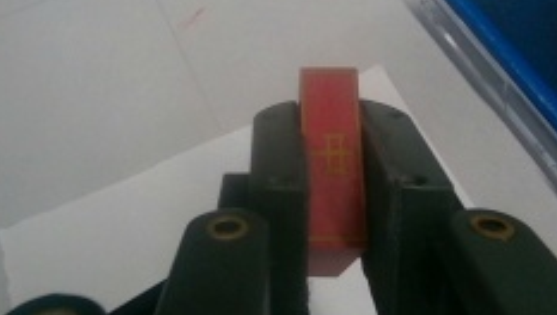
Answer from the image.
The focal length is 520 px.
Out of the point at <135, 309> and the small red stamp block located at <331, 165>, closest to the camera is the point at <135, 309>.
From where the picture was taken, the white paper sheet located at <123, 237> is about 174 mm away.
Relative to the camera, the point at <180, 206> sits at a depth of 177 mm.
